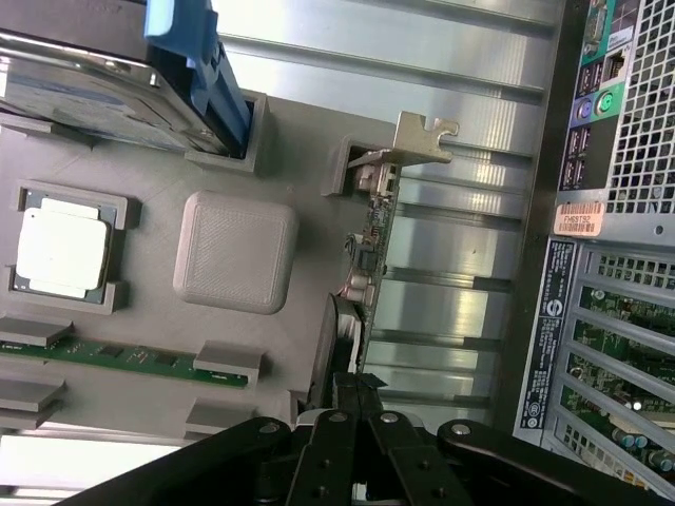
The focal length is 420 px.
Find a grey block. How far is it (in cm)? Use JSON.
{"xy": [237, 241], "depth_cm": 10.4}
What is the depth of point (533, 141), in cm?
25.7
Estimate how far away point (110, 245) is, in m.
0.224
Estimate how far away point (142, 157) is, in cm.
23.1
